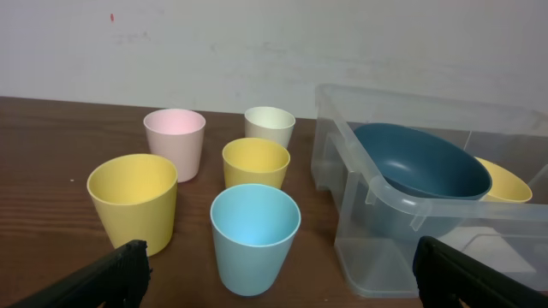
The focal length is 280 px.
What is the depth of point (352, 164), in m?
0.248
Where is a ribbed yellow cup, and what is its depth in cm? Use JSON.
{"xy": [132, 183], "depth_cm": 29.3}
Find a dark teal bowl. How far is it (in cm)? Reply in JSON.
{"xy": [425, 166], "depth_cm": 40.1}
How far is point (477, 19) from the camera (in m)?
0.559
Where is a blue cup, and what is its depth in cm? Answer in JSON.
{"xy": [255, 213], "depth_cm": 27.7}
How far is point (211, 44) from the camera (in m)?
0.529
